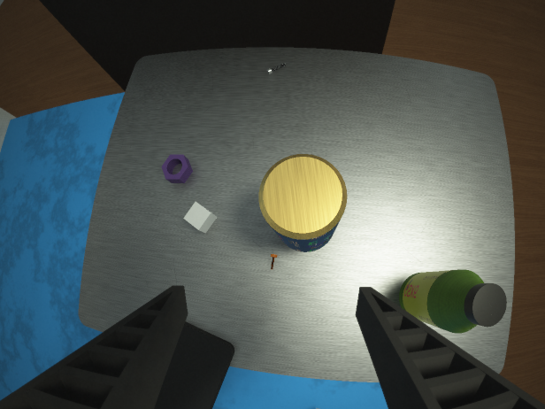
Measured against the can @ (303,201) and the nut @ (172,165), the gripper tips sit closer to the can.
Measured against the bottle @ (453,300) and the bolt @ (275,68), the gripper tips sit closer to the bottle.
Measured against the spot at (149,232) and the spot at (228,214), the gripper tips sit closer to the spot at (228,214).
Measured against the spot at (57,357) and the block @ (200,217), the gripper tips sit closer to the block @ (200,217).
In the gripper's frame, the phone @ (193,378) sits relative to its pointing line, up or down, at 200mm down.
The lateral shift required before the jaws line up with the phone @ (193,378) is 92mm to the left.
Counting only the direction the gripper points, the phone @ (193,378) is ahead of the jaw tips by 141mm.
